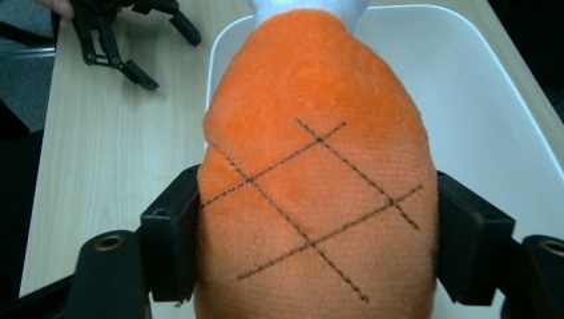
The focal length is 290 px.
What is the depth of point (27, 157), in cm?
38.6
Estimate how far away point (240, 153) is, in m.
0.073
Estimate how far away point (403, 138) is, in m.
0.073
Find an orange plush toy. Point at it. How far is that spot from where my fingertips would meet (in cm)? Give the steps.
Where the fingertips would meet: at (304, 176), depth ≈ 11.2 cm
Orange plush toy: at (318, 174), depth ≈ 6.9 cm
Ahead = object depth - fingertip depth = 6.9 - 11.2 = -4.3 cm
Right of the fingertips ≈ 0.0 cm
Down from the fingertips ≈ -0.3 cm
Total distance = √(ahead² + right² + down²) = √((-4.3)² + 0.0² + (-0.3)²) = 4.3 cm
